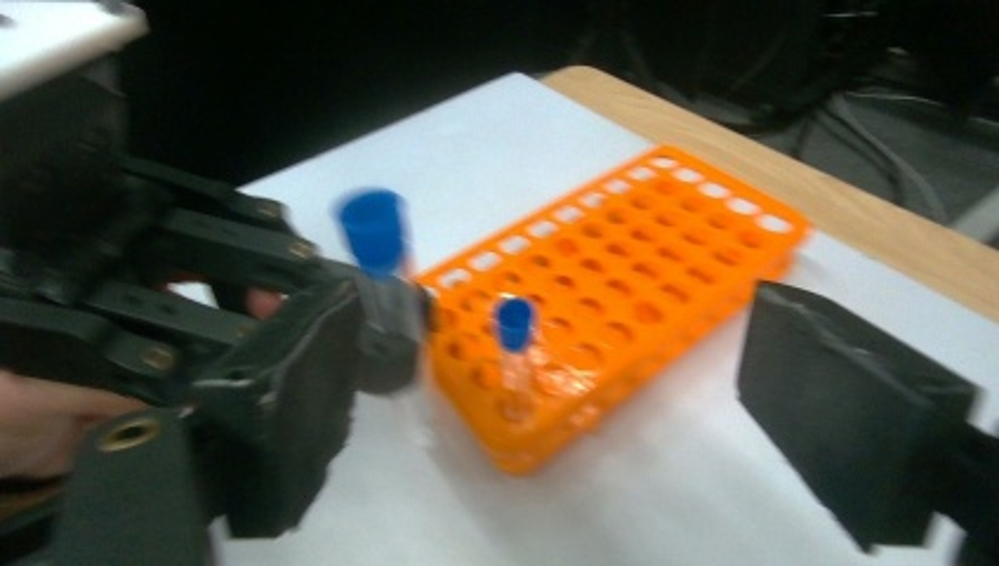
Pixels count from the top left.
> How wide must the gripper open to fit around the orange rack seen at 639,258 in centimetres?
12.6
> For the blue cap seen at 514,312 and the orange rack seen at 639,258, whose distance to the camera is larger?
orange rack
